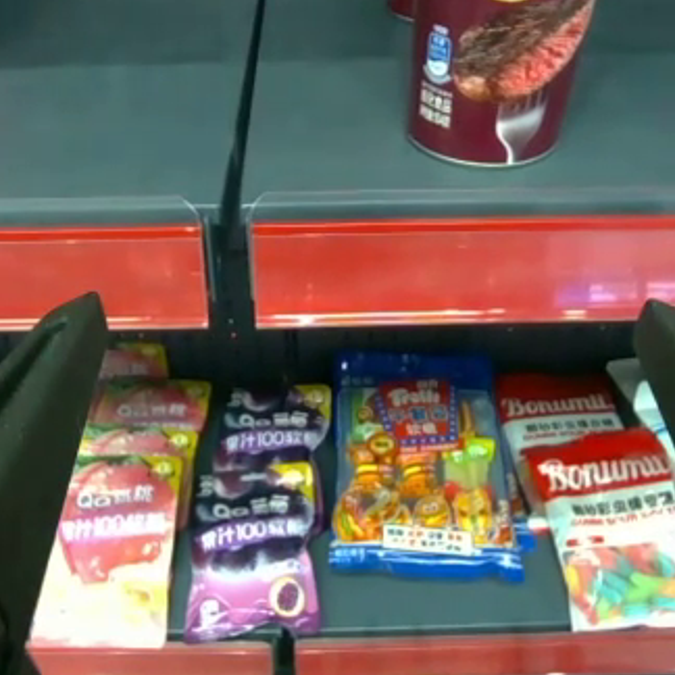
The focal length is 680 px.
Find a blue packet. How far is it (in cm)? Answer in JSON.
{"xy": [423, 523], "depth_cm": 59.7}
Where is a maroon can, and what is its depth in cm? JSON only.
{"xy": [503, 13], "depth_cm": 23.7}
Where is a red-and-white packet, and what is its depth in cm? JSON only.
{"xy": [605, 486], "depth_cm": 60.8}
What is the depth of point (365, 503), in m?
0.609
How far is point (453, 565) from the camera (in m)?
0.579
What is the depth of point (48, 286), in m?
0.270
